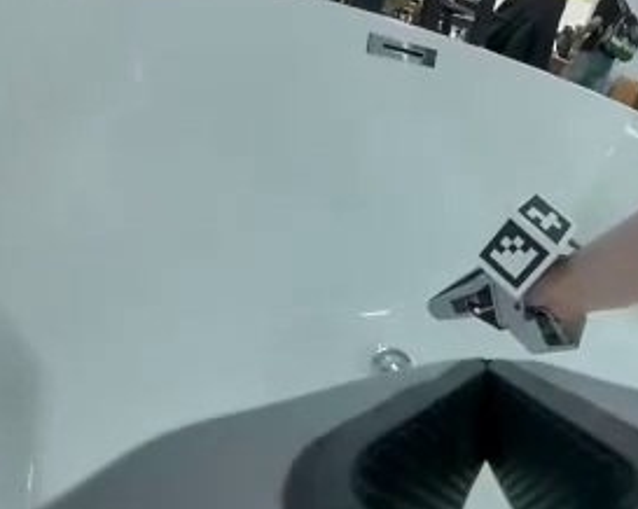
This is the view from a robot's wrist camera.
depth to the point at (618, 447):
5 cm
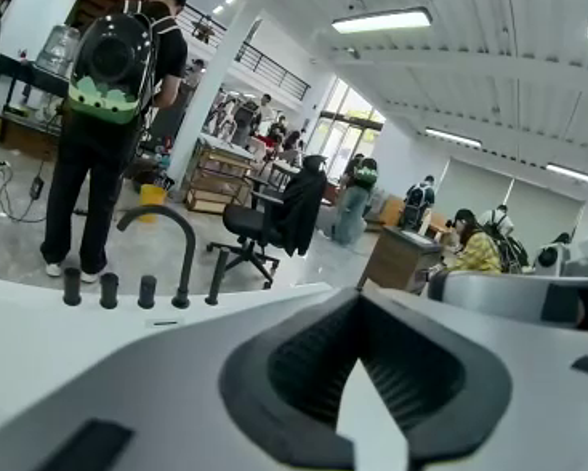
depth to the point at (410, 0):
176 cm
